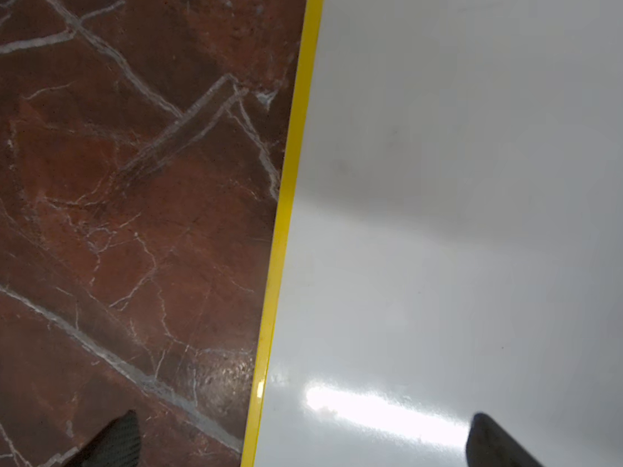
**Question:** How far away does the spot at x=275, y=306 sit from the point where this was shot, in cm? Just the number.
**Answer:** 15.6

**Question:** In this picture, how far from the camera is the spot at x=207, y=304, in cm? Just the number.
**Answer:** 15.8

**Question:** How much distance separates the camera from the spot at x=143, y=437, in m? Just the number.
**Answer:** 0.172

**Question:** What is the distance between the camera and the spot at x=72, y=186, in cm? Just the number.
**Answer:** 15.1

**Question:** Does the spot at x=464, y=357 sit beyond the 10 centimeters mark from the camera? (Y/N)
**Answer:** Y

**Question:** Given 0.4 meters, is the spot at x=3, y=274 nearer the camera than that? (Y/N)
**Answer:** Y

